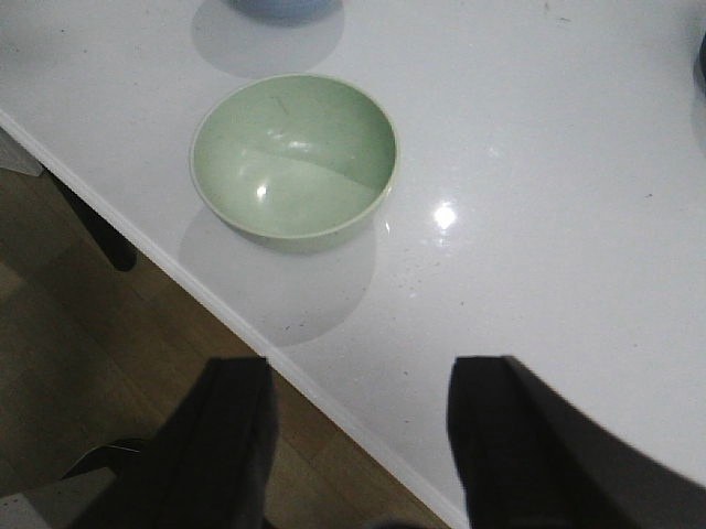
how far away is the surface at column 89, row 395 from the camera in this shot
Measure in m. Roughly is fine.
Roughly 1.07 m.

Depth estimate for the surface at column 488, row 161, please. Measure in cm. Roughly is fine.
Roughly 42 cm.

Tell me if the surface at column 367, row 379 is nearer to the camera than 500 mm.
Yep.

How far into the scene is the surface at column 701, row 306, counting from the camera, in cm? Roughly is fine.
Roughly 36 cm.

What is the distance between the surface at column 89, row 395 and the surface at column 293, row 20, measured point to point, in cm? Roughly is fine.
Roughly 89 cm.

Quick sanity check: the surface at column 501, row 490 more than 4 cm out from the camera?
Yep.

